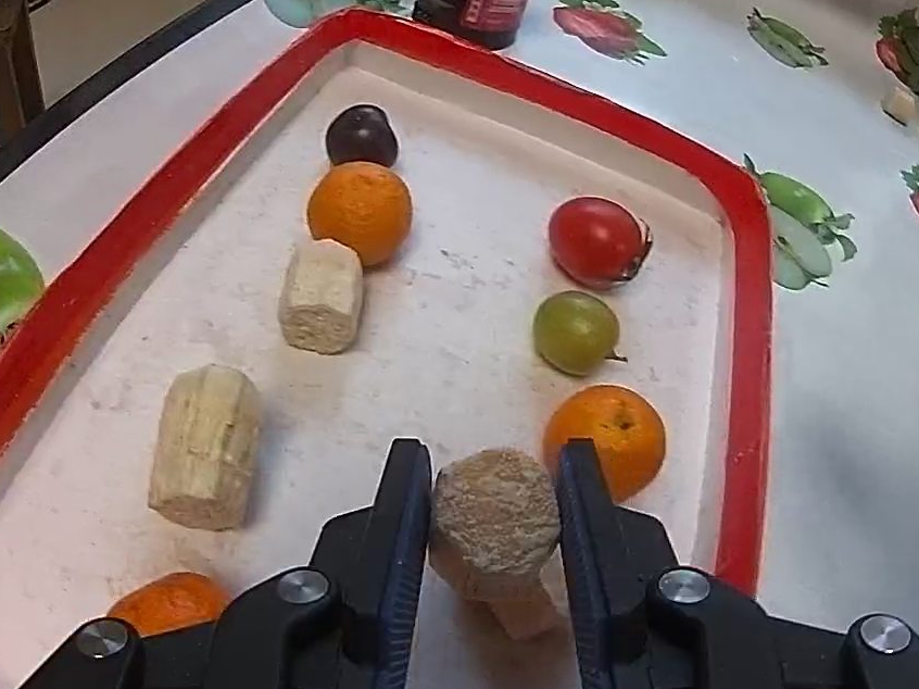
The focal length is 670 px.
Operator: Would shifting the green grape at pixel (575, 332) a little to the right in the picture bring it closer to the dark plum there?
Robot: No.
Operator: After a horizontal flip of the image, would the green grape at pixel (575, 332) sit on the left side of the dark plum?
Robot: Yes.
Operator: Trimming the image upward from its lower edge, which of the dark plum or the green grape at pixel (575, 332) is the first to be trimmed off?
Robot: The green grape.
